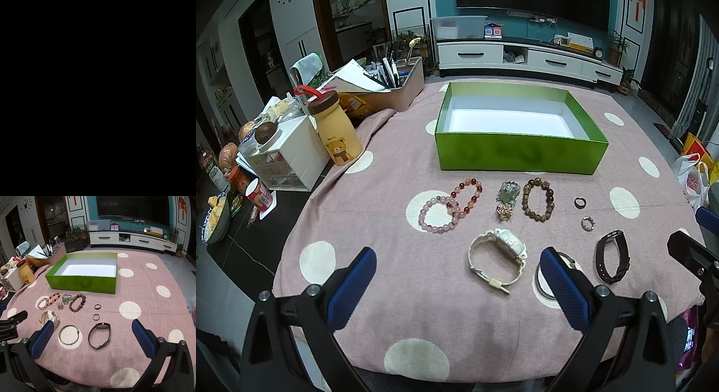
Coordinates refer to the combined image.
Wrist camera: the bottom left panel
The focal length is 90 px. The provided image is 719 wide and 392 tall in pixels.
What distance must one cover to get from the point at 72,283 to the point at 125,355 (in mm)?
285

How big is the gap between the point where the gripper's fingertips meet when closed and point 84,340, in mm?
134

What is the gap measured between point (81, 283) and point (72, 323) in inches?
5.52

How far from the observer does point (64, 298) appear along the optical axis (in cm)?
31.5

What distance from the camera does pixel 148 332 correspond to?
78 mm

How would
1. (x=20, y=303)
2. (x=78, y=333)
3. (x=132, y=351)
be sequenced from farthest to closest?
(x=20, y=303)
(x=78, y=333)
(x=132, y=351)

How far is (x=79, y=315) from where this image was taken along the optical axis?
28.1 cm

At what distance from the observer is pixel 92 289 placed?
334 millimetres

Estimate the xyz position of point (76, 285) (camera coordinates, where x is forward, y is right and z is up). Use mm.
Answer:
(332, -79, 31)

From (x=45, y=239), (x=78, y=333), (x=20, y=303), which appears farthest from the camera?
(x=45, y=239)

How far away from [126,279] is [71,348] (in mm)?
329

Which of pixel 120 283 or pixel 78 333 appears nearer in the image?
pixel 78 333

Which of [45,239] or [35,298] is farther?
[45,239]

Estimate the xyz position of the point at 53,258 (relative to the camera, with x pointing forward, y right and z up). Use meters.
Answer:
(0.518, -0.282, 0.232)

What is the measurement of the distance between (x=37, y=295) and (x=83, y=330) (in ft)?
0.906

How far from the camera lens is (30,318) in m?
0.276

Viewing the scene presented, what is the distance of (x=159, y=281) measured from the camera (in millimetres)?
361

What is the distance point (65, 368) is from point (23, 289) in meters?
0.442

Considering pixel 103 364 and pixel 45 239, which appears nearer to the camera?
pixel 103 364

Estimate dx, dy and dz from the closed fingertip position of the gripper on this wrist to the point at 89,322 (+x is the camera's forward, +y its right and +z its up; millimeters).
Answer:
(135, -21, -46)

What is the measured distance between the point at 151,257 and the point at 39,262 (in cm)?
75.3

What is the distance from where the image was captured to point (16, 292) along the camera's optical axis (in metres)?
0.387

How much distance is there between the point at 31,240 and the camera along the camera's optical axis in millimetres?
2003

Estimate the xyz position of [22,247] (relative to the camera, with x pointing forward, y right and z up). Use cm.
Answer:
(46.8, -57.3, 35.9)

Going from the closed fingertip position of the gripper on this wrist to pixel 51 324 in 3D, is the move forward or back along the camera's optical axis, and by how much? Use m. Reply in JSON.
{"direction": "back", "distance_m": 0.031}

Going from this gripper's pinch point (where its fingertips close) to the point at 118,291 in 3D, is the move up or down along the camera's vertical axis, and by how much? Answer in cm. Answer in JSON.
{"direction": "up", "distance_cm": 4.4}

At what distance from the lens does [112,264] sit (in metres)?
0.458
